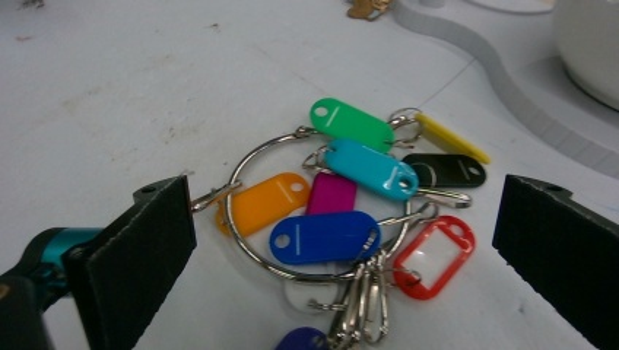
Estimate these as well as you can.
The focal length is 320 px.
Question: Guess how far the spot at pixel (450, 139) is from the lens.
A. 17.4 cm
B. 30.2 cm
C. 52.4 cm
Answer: A.

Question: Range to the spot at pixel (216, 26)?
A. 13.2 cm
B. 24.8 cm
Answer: B.

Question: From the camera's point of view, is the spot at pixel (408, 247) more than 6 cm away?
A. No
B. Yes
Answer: B.

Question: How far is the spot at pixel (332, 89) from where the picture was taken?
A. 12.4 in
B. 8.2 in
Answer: B.

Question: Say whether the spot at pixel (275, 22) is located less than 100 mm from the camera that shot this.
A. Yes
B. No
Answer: B.

